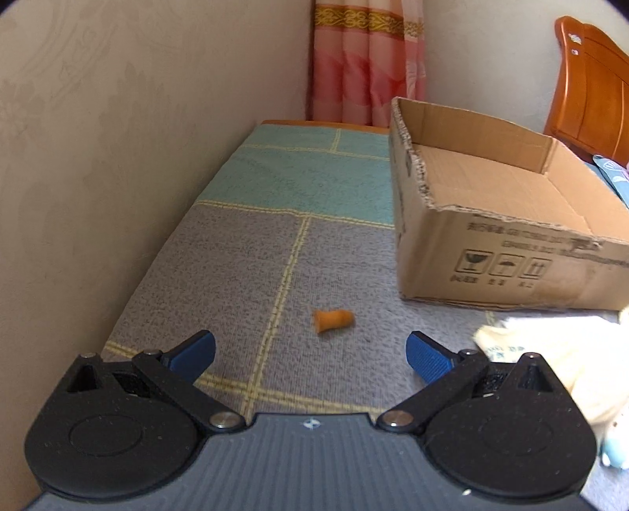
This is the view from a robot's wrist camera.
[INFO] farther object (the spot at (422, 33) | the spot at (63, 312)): The spot at (422, 33).
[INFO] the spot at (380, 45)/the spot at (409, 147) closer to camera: The spot at (409, 147).
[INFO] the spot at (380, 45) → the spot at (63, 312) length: 79.8 cm.
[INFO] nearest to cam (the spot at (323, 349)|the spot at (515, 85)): The spot at (323, 349).
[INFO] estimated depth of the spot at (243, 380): 15.1 cm.
